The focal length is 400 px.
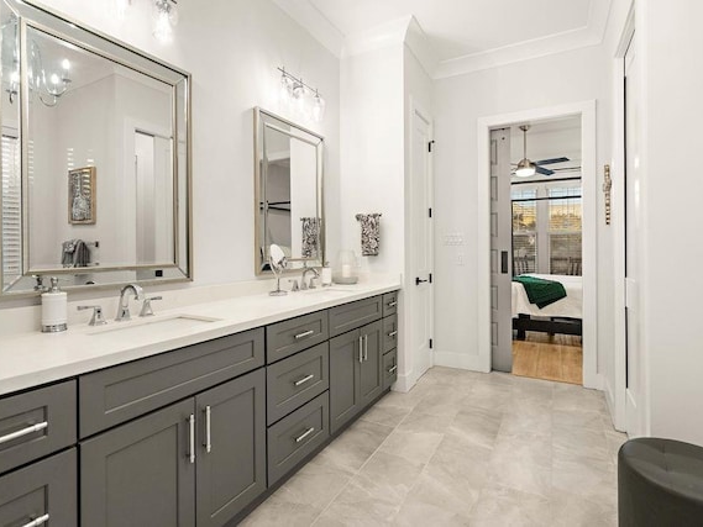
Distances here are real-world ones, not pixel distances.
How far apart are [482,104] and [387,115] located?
1085mm

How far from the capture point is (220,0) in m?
2.29

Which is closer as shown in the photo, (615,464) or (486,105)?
(615,464)

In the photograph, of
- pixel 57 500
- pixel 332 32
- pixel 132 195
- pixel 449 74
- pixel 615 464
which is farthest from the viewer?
pixel 449 74

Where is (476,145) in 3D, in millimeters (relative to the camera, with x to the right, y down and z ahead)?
(1176, -1118, 3769)

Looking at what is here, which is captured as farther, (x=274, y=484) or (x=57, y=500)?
(x=274, y=484)

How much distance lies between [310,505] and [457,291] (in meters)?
2.52

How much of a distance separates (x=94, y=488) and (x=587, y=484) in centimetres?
212

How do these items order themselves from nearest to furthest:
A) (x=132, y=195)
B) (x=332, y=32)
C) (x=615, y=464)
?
(x=132, y=195) < (x=615, y=464) < (x=332, y=32)

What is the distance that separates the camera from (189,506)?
139 centimetres

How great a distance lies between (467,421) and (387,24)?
3.06 m

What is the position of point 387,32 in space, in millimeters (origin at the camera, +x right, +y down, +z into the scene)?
(290, -1870, 3232)

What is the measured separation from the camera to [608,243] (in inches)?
121

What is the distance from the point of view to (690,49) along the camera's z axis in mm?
1676

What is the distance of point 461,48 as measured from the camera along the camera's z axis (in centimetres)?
359

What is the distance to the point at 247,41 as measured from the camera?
2.50m

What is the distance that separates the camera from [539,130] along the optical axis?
591cm

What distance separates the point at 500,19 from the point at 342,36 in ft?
4.17

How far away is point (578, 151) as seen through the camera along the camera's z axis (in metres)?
6.64

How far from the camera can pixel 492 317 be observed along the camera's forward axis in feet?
12.5

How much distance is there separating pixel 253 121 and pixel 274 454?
192 centimetres

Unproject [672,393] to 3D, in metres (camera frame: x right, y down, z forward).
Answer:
(1.37, 0.55, 1.71)
